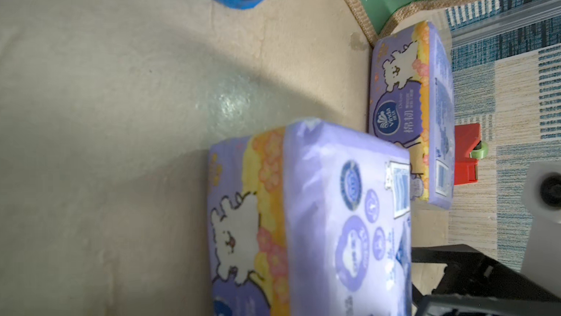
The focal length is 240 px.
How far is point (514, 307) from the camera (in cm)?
12.3
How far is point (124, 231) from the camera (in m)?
0.07
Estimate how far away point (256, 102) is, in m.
0.11
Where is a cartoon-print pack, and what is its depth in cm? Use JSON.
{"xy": [411, 99], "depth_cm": 18.1}
